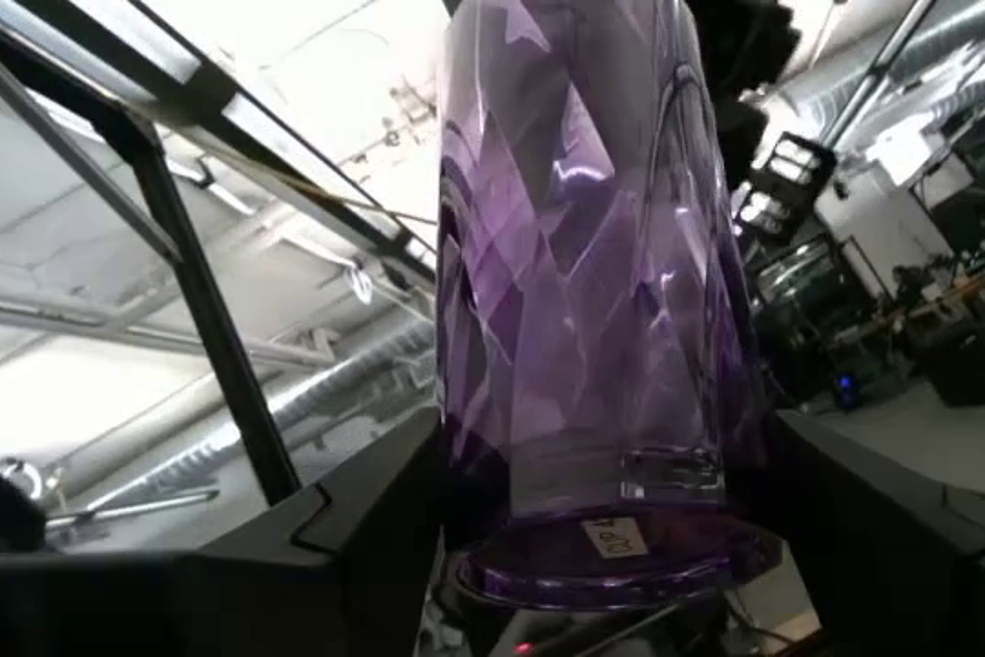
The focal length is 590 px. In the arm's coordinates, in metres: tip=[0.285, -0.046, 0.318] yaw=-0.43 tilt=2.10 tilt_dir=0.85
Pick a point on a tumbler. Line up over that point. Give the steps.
Tumbler: at (597, 291)
Going straight down, the gripper lands at: (686, 564)
Gap right in the image ≈ 0.005 m (measured parallel to the ground, though from here the point appears left of the landing spot)
Gap up in the image ≈ -0.022 m (measured parallel to the ground, though from here the point appears above the landing spot)
Image right, in the arm's axes = (cos(yaw), sin(yaw)) = (cos(-0.43), sin(-0.43)) = (0.909, -0.417)
Image up, in the arm's axes = (-sin(yaw), cos(yaw)) = (0.417, 0.909)
Move = gap right × image right + gap up × image up = 0.005 × (0.909, -0.417) + (-0.022) × (0.417, 0.909) = (-0.005, -0.022) m
New position = tip + move = (0.285, -0.046) + (-0.005, -0.022) = (0.280, -0.068) m
Length of the move = √((-0.005)² + (-0.022)²) = 0.023 m
Lined up before the move (within 0.02 m)? 0.023 ≥ 0.02, so no
